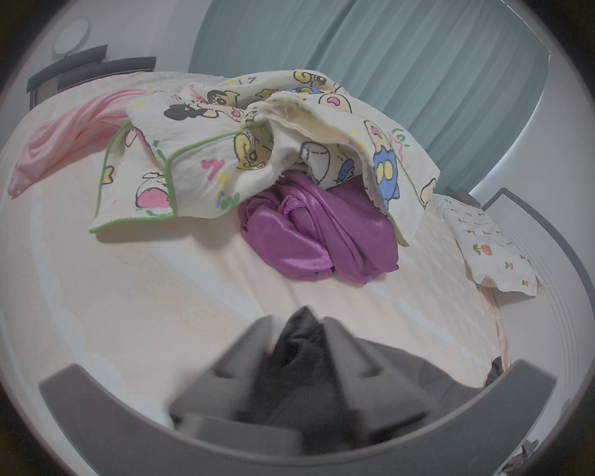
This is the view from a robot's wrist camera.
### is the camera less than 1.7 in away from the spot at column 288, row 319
no

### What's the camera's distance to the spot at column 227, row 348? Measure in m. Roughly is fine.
~0.06 m

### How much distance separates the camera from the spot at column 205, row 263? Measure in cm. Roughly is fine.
~8 cm

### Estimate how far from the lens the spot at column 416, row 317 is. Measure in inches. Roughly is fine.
~5 in

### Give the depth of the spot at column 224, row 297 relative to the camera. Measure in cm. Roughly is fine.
~8 cm

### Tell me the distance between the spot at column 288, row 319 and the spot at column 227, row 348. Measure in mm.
~36 mm

